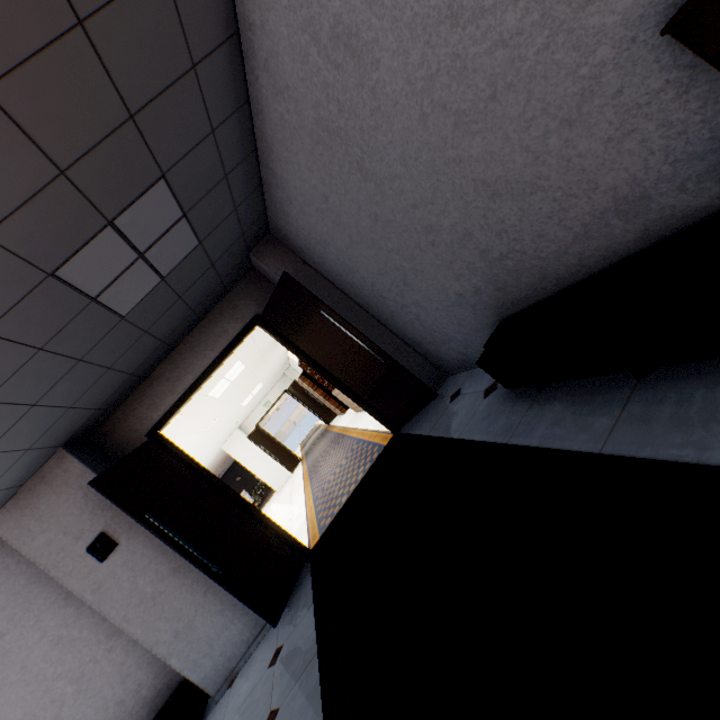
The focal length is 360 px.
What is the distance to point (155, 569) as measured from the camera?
3865 millimetres

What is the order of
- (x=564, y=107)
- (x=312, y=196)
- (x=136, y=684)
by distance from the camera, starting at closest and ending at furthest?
(x=564, y=107) < (x=312, y=196) < (x=136, y=684)

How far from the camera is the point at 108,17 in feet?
5.41

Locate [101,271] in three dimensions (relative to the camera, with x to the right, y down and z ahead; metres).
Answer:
(-1.92, -0.66, 2.68)

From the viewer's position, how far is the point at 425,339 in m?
4.29

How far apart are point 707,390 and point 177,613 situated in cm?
484

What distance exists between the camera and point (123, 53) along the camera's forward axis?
1.80 meters

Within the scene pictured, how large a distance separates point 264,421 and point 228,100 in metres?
23.9

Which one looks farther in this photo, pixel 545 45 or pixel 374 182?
pixel 374 182

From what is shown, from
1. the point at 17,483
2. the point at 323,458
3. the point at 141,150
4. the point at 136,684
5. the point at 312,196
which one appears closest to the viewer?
the point at 141,150

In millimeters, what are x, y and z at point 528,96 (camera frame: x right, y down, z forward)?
(723, -1134, 1548)

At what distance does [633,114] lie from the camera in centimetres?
137

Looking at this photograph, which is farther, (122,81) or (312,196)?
(312,196)

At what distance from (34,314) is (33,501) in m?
2.57

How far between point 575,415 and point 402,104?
6.40 ft

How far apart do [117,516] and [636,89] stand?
17.0 ft

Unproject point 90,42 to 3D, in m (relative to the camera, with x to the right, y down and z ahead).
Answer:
(-1.24, -1.46, 1.66)

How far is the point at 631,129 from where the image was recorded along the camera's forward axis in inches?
55.7

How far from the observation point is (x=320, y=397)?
1416 cm

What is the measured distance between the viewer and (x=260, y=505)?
18328mm

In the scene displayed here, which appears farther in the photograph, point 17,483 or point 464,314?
point 17,483

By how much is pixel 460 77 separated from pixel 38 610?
6144 millimetres

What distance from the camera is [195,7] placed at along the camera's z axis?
1.95 metres
